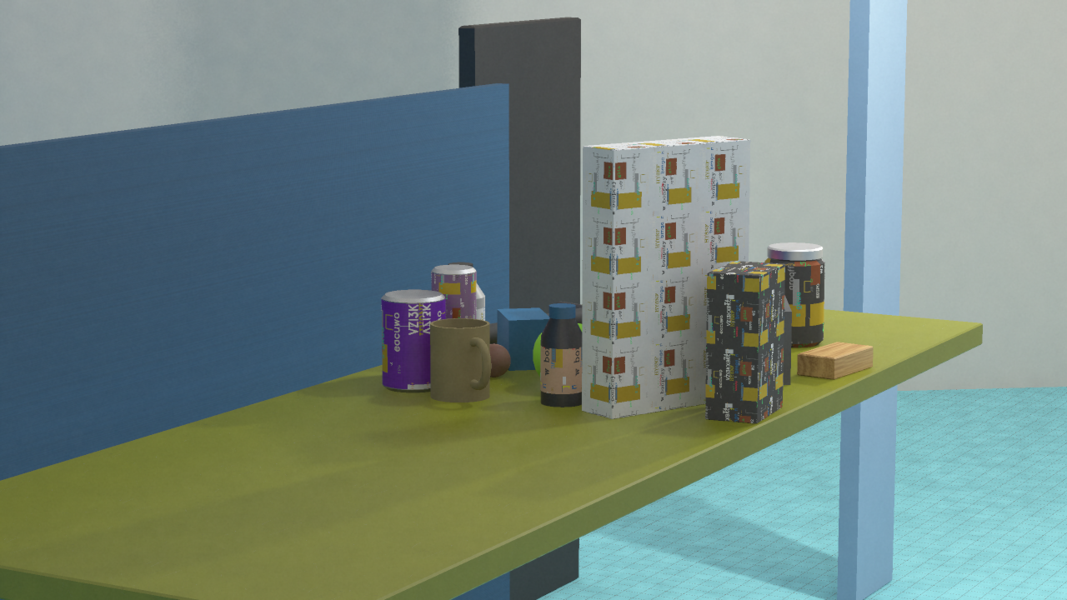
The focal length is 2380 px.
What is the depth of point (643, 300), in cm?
260.5
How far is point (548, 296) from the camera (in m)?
4.540
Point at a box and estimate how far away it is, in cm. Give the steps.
Location: (655, 266)
Edge pixels: (665, 410), (666, 140)
Apparent span = sqrt((666 - 665)^2 + (410 - 140)^2) = 270 px
Physical span ≈ 30.1 cm
Depth = focal length * physical span / apparent span = 2380 * 30.1 / 270 = 265.3 cm
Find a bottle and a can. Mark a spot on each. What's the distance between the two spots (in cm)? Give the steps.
Bottle: at (561, 358), depth ≈ 265.5 cm
Can: at (408, 338), depth ≈ 272.9 cm
Difference in the image plane ≈ 17.5 cm
Depth difference = 272.9 - 265.5 = 7.4 cm
Total distance = sqrt(difference in the image plane^2 + depth difference^2) = sqrt(17.5^2 + 7.4^2) = 19.0 cm
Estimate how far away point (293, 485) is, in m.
2.304
